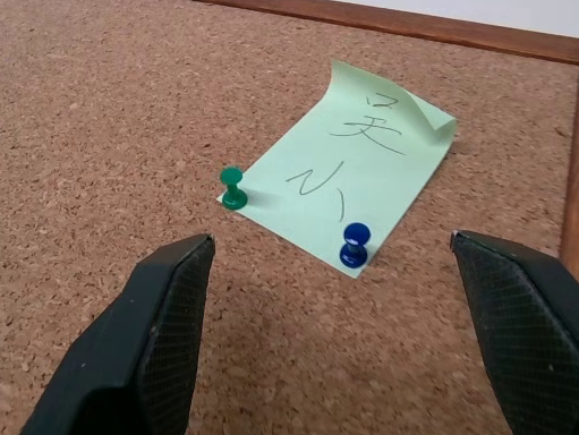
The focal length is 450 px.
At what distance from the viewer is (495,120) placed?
154 millimetres

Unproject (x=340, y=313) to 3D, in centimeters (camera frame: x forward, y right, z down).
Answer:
(11.0, 1.3, 2.4)

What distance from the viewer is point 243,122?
0.527ft

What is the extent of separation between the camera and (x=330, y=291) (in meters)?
0.11

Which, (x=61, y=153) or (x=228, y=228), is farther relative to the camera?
(x=61, y=153)

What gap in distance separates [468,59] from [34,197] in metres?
0.17

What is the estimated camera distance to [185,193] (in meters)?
0.14

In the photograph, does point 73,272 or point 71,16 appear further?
point 71,16

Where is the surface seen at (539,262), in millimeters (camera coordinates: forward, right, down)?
(80, 45, 8)

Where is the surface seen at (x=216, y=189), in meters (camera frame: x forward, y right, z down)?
(0.140, -0.023, -0.009)

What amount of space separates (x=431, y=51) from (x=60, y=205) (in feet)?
0.51

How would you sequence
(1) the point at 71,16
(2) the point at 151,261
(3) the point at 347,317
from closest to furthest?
(2) the point at 151,261
(3) the point at 347,317
(1) the point at 71,16

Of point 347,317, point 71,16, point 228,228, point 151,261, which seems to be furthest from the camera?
point 71,16

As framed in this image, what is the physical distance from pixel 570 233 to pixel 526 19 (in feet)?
0.48

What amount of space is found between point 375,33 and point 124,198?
132 millimetres

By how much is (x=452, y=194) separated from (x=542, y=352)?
70 millimetres

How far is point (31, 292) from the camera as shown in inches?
4.68

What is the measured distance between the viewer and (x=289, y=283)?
0.383ft

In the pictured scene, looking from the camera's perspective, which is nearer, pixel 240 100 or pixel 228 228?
pixel 228 228

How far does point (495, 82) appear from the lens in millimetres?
168

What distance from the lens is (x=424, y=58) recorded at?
0.18 meters

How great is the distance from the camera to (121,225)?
0.434 ft
